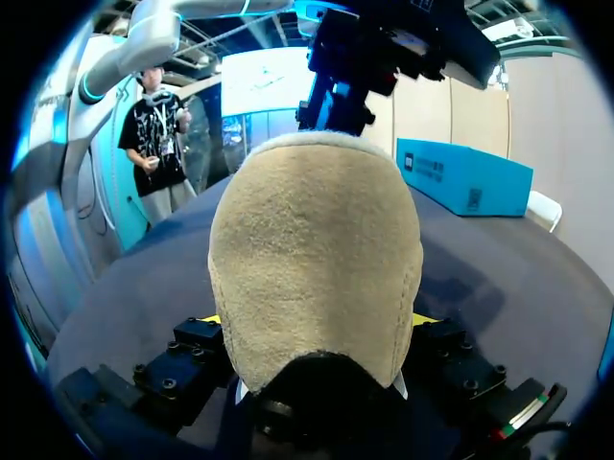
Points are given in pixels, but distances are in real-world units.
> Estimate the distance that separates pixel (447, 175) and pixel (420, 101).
85.7 in.
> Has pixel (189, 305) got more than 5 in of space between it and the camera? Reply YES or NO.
YES.
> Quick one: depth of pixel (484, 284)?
6.5 in.
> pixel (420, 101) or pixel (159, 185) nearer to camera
Pixel (159, 185).
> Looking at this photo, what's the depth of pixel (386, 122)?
71.9 in.
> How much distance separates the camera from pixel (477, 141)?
68.2 in.
